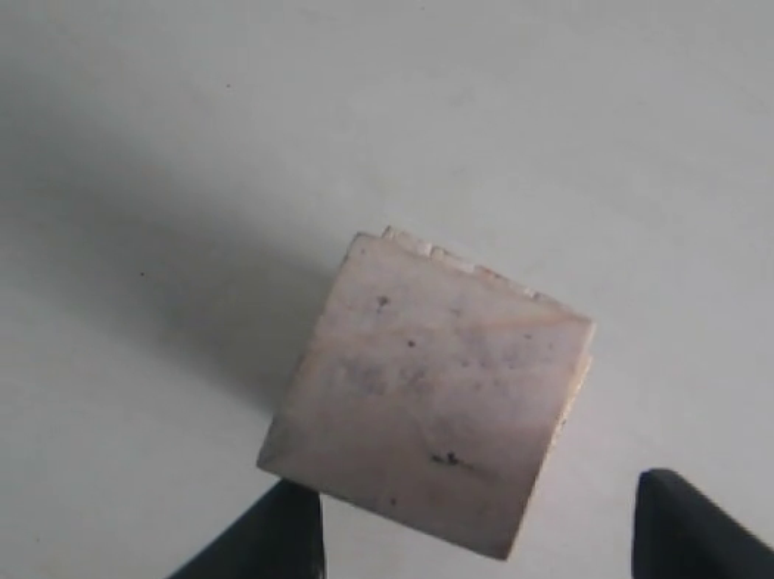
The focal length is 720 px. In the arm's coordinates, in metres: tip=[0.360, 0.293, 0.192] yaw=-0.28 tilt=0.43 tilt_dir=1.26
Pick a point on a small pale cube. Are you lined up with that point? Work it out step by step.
Small pale cube: pixel (440, 372)
Spot straight below the gripper: (478, 529)
Gap right in the image ≈ -0.007 m
Gap up in the image ≈ 0.026 m
Image right, in the arm's axes = (cos(yaw), sin(yaw)) = (cos(-0.28), sin(-0.28)) = (0.961, -0.276)
Image up, in the arm's axes = (-sin(yaw), cos(yaw)) = (0.276, 0.961)
Move = gap right × image right + gap up × image up = -0.007 × (0.961, -0.276) + 0.026 × (0.276, 0.961) = (0.000, 0.027) m
Target = tip + move = (0.360, 0.293) + (0.000, 0.027) = (0.360, 0.320) m
Length of the move = √(0.000² + 0.027²) = 0.027 m
Lined up (within 0.02 m)? 0.027 ≥ 0.02, so no
